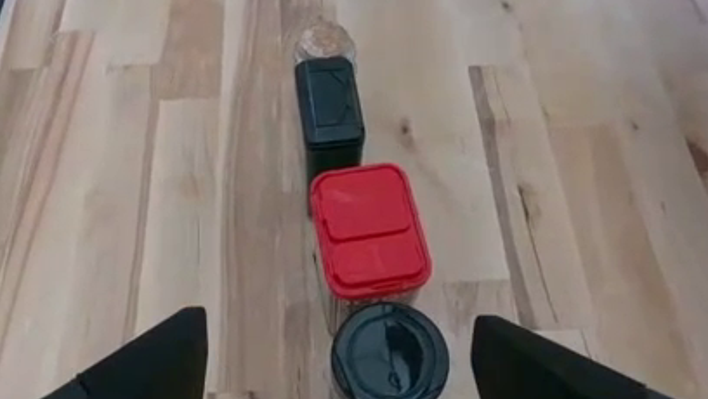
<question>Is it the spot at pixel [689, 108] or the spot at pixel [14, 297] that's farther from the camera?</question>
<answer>I'd go with the spot at pixel [689, 108].</answer>
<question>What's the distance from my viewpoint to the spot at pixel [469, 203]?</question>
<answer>36.7 cm, roughly.</answer>
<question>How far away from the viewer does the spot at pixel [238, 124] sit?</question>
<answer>Its depth is about 39.1 cm.</answer>
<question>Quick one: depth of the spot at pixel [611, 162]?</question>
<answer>It's about 38.7 cm away.</answer>
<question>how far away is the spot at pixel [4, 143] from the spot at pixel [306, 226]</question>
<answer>Roughly 22.5 cm.</answer>
